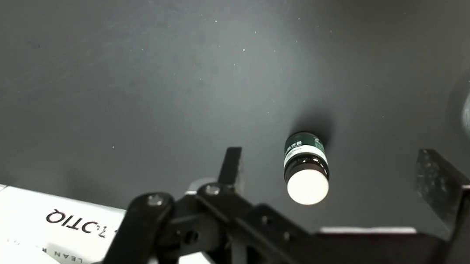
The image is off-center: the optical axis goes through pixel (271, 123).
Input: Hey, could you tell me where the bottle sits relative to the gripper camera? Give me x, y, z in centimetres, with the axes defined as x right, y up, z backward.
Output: (4.8, -4.6, -44.3)
